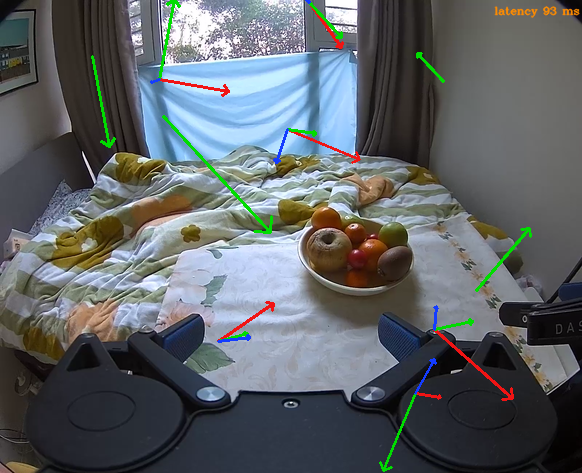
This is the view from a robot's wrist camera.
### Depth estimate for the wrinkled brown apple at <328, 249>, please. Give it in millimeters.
402 millimeters

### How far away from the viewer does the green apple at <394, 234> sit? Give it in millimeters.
426 millimeters

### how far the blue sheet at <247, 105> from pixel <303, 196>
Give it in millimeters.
784 millimeters

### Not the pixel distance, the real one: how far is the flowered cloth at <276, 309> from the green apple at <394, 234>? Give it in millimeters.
225 millimeters

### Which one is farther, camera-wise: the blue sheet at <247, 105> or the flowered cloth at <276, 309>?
The blue sheet

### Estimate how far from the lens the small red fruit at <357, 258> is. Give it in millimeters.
392 millimeters

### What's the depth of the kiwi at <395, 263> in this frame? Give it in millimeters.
368 millimeters

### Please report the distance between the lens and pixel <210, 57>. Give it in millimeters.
1190 millimeters

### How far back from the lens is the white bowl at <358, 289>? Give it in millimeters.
369 millimeters

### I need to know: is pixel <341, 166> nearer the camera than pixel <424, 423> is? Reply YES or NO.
NO

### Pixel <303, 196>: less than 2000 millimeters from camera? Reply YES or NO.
YES

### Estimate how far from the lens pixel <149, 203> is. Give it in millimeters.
884 millimeters

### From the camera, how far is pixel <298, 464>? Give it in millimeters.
41 millimeters

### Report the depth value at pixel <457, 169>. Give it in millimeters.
1117 millimeters

